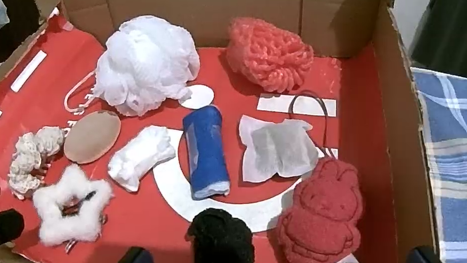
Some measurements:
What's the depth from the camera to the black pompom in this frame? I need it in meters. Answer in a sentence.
Measured from the camera, the black pompom is 0.150 m away.
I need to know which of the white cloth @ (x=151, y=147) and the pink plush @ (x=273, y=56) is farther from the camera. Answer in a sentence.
Between the white cloth @ (x=151, y=147) and the pink plush @ (x=273, y=56), the one lying at greater depth is the pink plush.
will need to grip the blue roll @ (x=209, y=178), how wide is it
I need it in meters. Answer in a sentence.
The real-world width of the blue roll @ (x=209, y=178) is close to 0.024 m.
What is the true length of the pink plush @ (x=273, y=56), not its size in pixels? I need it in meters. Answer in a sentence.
The longest side of the pink plush @ (x=273, y=56) is approximately 0.071 m.
